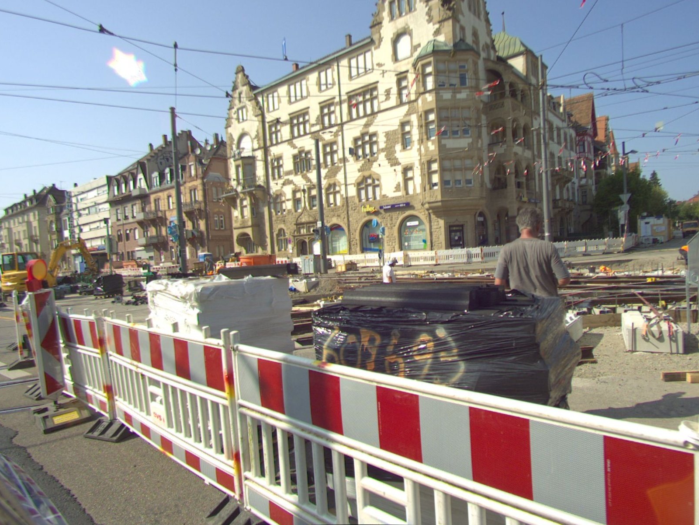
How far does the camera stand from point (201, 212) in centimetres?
5513

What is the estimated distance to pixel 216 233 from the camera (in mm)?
55808

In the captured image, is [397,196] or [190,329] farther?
[397,196]

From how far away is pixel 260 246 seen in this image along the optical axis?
47697 mm

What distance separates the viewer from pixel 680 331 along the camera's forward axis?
271 inches

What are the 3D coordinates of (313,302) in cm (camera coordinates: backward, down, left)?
(-1463, 131, 120)

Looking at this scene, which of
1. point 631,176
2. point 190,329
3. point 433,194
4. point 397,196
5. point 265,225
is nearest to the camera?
point 190,329

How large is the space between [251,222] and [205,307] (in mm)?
33135

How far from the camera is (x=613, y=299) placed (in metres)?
9.95

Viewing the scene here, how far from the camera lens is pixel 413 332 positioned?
8773 millimetres

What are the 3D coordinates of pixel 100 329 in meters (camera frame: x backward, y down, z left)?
(-11.30, 1.66, 6.33)

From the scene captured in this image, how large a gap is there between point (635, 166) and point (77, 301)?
195 ft

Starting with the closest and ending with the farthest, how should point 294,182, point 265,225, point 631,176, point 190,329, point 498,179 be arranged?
point 190,329 → point 498,179 → point 294,182 → point 265,225 → point 631,176

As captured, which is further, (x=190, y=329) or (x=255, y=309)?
(x=255, y=309)

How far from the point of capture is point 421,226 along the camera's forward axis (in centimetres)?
3549

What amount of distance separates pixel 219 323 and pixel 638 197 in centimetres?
5746

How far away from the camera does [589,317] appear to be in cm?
926

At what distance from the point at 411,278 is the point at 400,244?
13.5 metres

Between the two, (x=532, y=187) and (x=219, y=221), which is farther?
(x=219, y=221)

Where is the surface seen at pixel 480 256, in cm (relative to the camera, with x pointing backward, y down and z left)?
(-3481, -51, -1057)

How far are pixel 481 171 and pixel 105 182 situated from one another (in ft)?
215

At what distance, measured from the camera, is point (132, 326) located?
11.6 metres

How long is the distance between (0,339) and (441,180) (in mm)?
27505
